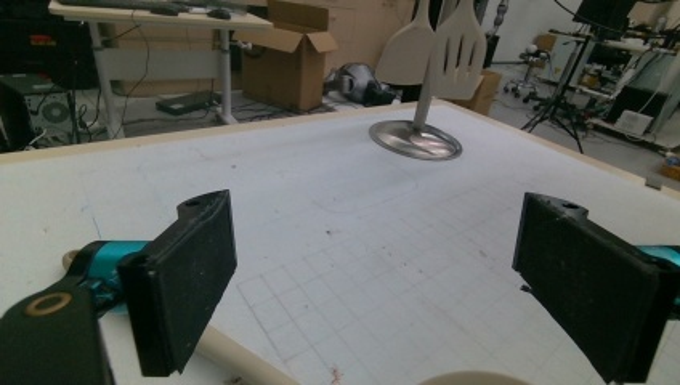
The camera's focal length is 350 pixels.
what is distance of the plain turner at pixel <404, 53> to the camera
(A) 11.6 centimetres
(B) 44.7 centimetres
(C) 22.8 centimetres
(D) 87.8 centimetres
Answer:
(B) 44.7 centimetres
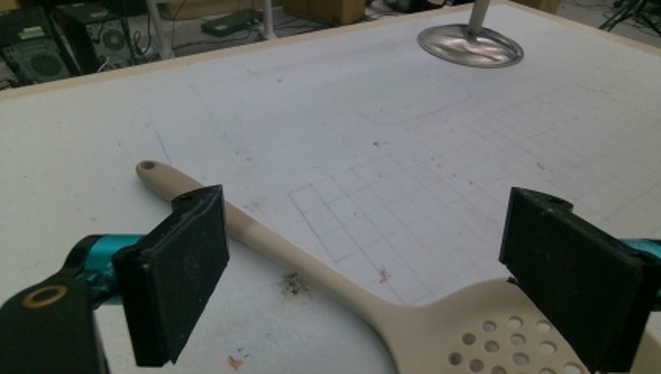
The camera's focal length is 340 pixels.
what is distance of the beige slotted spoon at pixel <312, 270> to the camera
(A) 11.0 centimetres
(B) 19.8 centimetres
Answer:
(B) 19.8 centimetres
